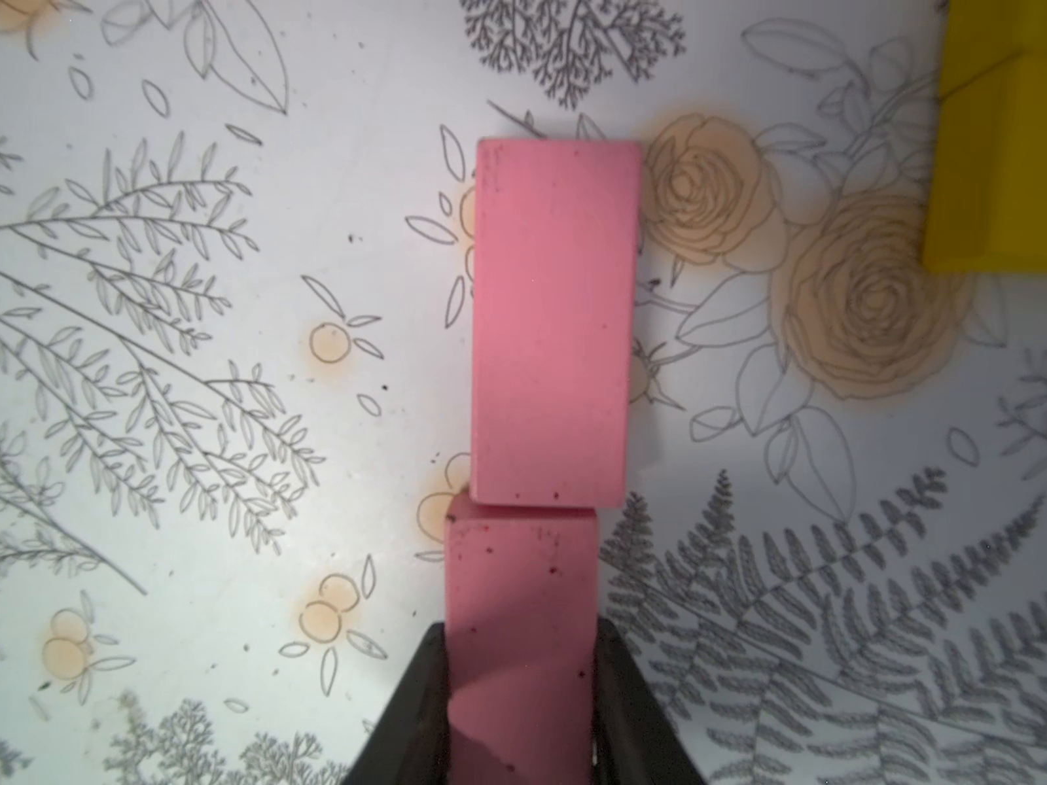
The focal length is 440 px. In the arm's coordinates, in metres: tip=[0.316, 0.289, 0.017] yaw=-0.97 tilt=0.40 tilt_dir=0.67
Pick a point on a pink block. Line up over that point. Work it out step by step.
Pink block: pixel (521, 598)
Spot straight below the gripper: (518, 646)
Gap right in the picture ≈ 0.000 m
Gap up in the picture ≈ 0.017 m
Picture right, in the arm's axes = (cos(yaw), sin(yaw)) = (cos(-0.97), sin(-0.97)) = (0.565, -0.825)
Picture up, in the arm's axes = (-sin(yaw), cos(yaw)) = (0.825, 0.565)
Move = gap right * picture right + gap up * picture up = 0.000 * (0.565, -0.825) + 0.017 * (0.825, 0.565) = (0.014, 0.010) m
New position = tip + move = (0.316, 0.289) + (0.014, 0.010) = (0.330, 0.299) m
Length of the move = sqrt(0.014^2 + 0.010^2) = 0.017 m
Lined up before moving (within 0.02 m)? 0.017 < 0.02, so yes
